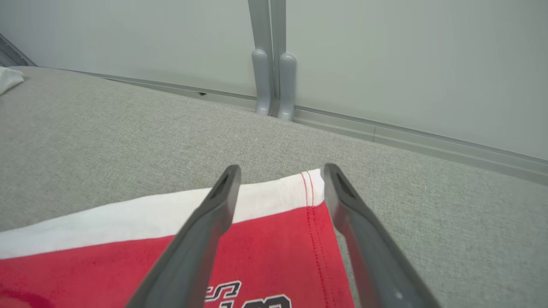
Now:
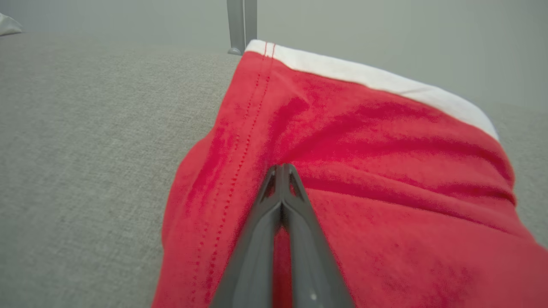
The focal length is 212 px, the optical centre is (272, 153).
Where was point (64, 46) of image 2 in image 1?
[41, 137]
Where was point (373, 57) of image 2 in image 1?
[420, 79]
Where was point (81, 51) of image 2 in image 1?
[58, 149]
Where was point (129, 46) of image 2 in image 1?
[109, 139]
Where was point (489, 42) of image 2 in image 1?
out of view
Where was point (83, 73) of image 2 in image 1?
[56, 208]
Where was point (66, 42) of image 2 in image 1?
[44, 126]
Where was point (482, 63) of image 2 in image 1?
out of view
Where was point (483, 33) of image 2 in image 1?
out of view
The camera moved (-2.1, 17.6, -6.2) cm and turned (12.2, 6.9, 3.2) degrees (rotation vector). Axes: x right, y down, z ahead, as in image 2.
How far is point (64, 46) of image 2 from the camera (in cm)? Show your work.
Match in image 1: (41, 137)
Lens distortion: too large to triangulate
Depth ≈ 25.1 cm
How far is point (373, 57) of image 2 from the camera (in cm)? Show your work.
Match in image 1: (420, 79)
Lens distortion: small
With the camera's turn undone = (420, 79) rotated by (-12.2, -6.9, -3.2) degrees = (376, 124)
Parallax in y = 124 - 57 = 67 px
Pixels from centre = 124 - 153 = -29 px
Depth = (focal length × move down - pixels from centre × move ahead) / parallax = (212 × 17.6 - (-29) × (-6.2)) / 67 = (3731.2 - 179.8) / 67 = 3551.4 / 67 = 53.0 cm
